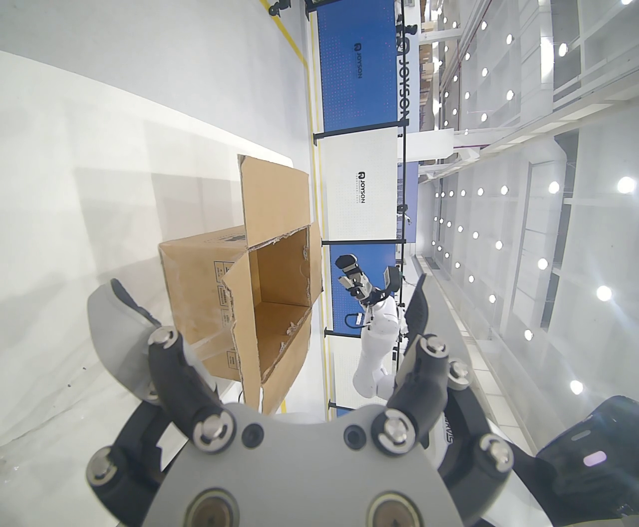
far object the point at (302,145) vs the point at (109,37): the point at (302,145)
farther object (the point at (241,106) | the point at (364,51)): the point at (364,51)
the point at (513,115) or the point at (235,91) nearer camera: the point at (235,91)
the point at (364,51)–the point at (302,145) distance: 1.37 meters
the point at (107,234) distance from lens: 0.30 meters
